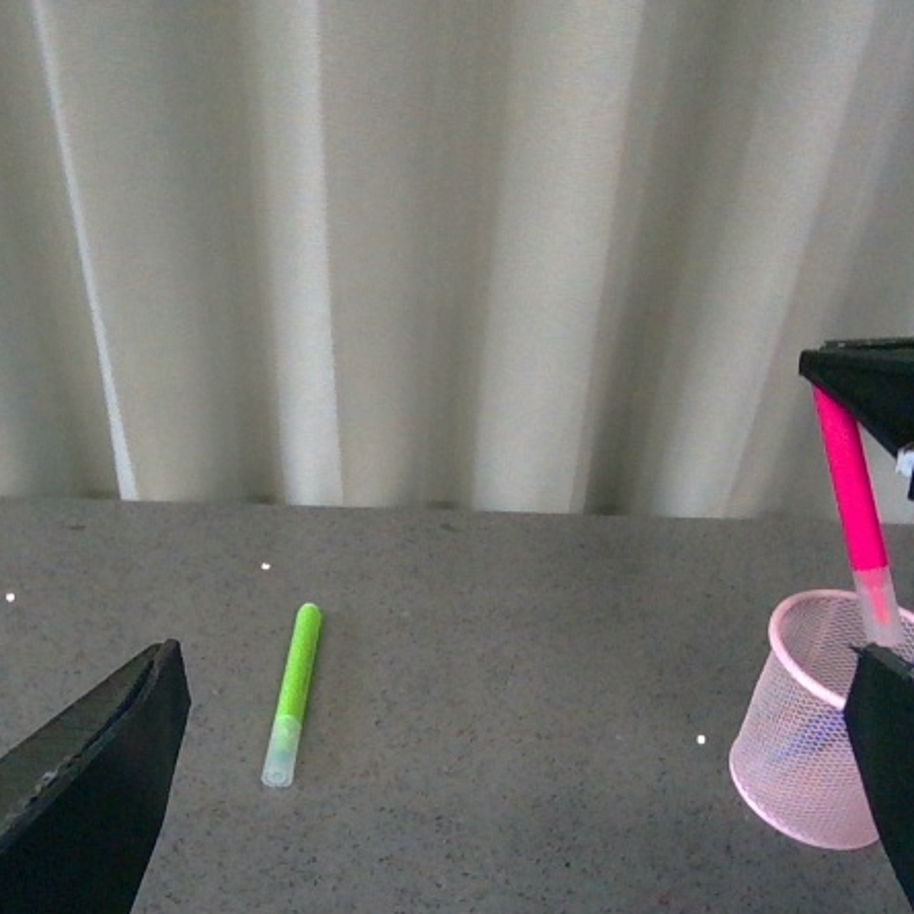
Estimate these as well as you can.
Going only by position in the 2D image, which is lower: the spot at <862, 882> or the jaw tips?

The spot at <862, 882>.

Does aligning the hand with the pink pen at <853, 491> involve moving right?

Yes.

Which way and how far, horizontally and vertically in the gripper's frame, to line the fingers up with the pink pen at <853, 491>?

16.8 centimetres to the right, then 9.8 centimetres down.

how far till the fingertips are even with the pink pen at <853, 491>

22.2 centimetres.

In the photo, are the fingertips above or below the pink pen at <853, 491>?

Below.

